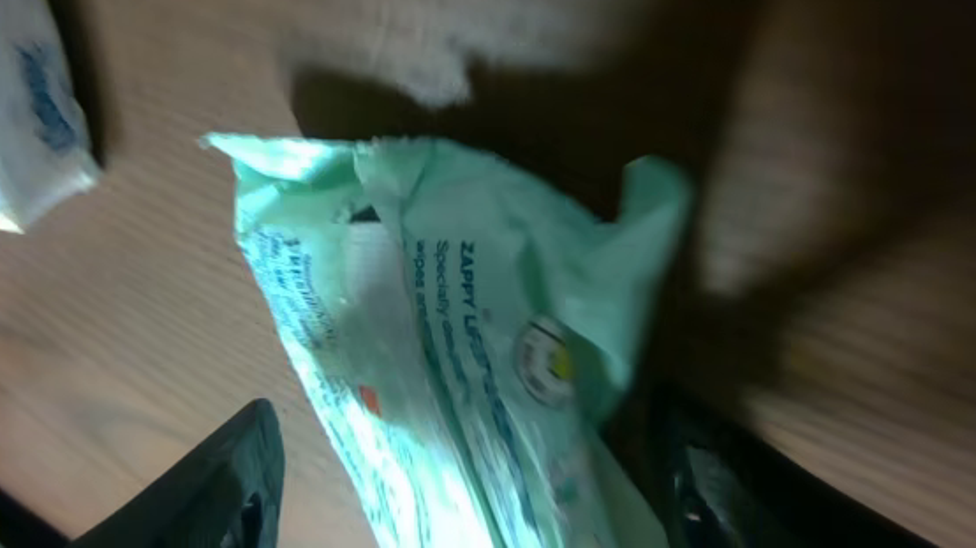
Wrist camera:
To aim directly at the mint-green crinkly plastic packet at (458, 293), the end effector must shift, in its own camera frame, up.
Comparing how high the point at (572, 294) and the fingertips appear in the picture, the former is higher.
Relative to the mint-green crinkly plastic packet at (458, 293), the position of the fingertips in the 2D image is lower.
